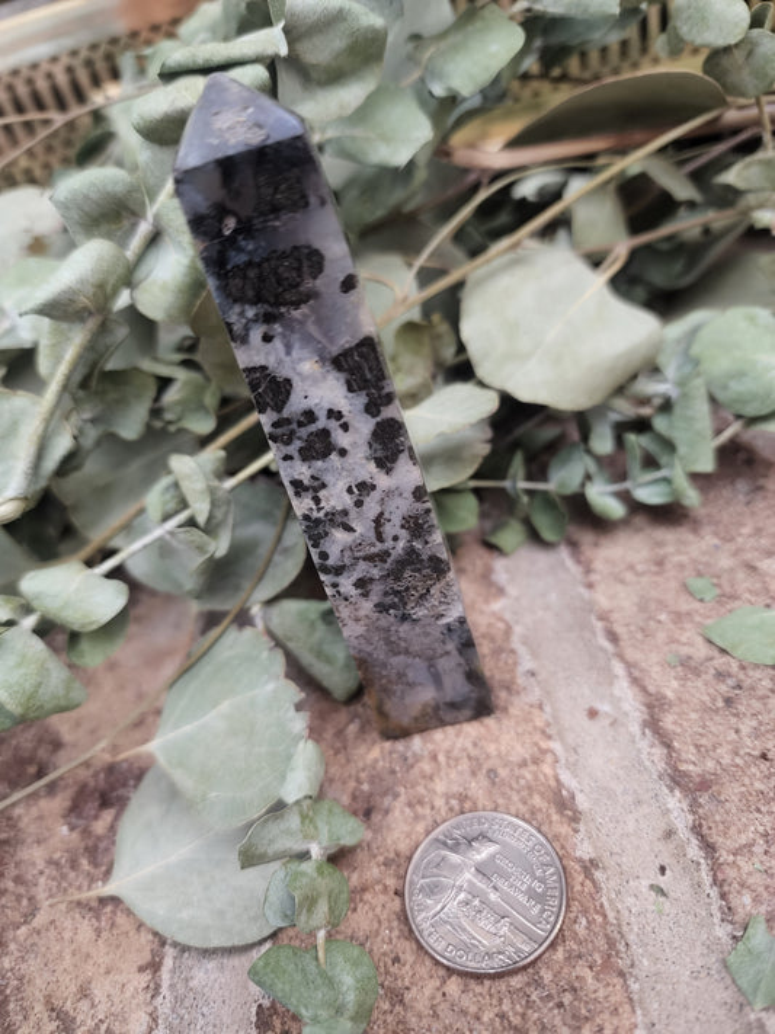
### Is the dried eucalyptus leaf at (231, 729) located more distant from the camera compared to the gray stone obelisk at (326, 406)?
yes

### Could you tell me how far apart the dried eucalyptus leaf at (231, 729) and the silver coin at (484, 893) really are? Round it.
about 5 centimetres

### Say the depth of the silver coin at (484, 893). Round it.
about 18 centimetres

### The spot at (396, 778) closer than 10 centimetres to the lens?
no

